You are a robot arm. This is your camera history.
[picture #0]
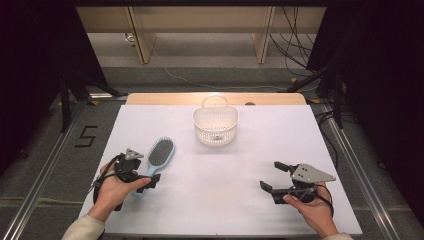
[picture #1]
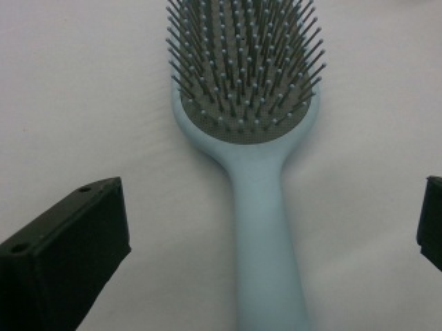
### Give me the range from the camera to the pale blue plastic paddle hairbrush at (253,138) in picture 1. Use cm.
The range from the camera to the pale blue plastic paddle hairbrush at (253,138) in picture 1 is 12.7cm.

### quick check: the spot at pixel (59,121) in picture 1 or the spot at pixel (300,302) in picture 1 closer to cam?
For the spot at pixel (59,121) in picture 1 versus the spot at pixel (300,302) in picture 1, closer to the camera is the spot at pixel (300,302) in picture 1.

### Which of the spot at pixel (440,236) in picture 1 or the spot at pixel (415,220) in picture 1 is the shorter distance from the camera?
Of the two, the spot at pixel (440,236) in picture 1 and the spot at pixel (415,220) in picture 1, the one nearest the camera is the spot at pixel (440,236) in picture 1.

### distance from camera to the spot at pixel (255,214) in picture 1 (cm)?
The z-distance from the camera to the spot at pixel (255,214) in picture 1 is 11.8cm.

